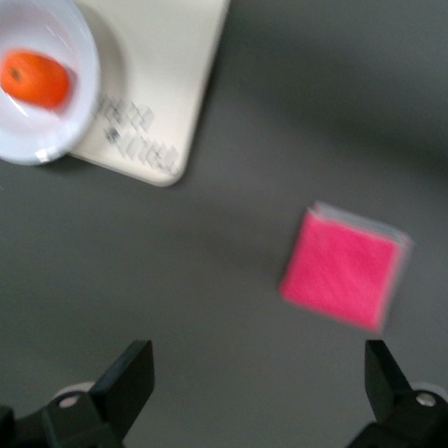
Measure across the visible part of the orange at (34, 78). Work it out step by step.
Physical span ≈ 5.9 cm
Endpoints: (27, 101), (42, 54)
Span in pixels = √((42 - 27)² + (101 - 54)²) = 49 px
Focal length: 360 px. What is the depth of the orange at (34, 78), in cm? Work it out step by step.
Depth = focal length × physical span / span in pixels = 360 × 5.9 / 49 = 43.3 cm
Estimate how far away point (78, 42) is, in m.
0.448
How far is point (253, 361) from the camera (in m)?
0.475
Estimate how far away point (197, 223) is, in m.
0.462
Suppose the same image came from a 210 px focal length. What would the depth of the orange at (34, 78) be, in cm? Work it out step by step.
Depth = focal length × physical span / span in pixels = 210 × 5.9 / 49 = 25.3 cm
